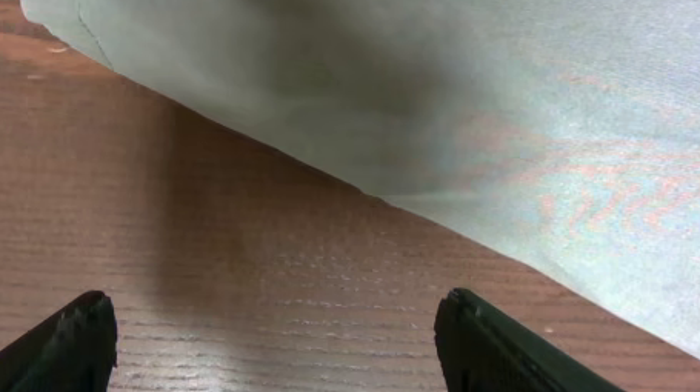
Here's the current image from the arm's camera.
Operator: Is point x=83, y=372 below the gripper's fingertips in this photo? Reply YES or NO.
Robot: YES.
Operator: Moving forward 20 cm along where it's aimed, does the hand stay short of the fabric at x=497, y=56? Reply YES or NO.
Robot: NO.
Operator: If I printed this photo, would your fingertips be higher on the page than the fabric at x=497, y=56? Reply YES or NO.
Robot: NO.
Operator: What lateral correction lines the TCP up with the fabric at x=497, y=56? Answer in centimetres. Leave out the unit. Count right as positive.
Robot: +7.8
